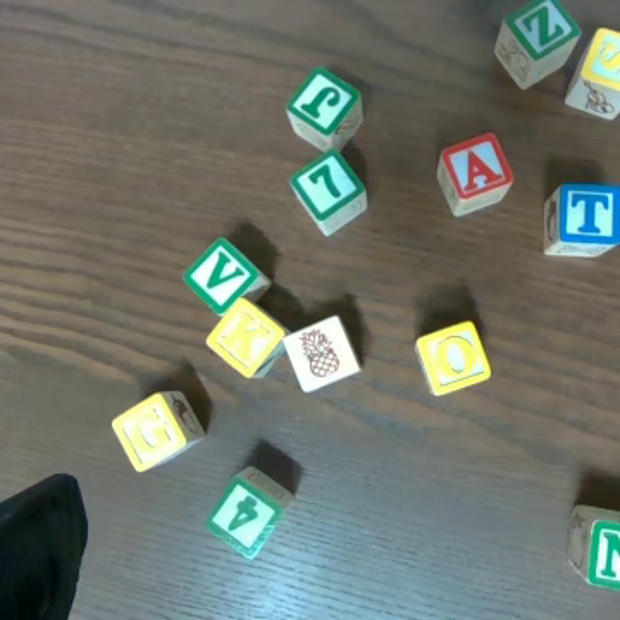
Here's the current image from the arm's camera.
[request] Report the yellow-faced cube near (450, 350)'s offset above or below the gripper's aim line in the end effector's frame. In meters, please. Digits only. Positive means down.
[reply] 0.066
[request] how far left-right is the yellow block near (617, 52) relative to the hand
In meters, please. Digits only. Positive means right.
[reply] 0.139
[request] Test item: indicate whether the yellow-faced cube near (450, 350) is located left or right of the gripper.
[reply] right
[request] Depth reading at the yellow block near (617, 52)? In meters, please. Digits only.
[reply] 0.286
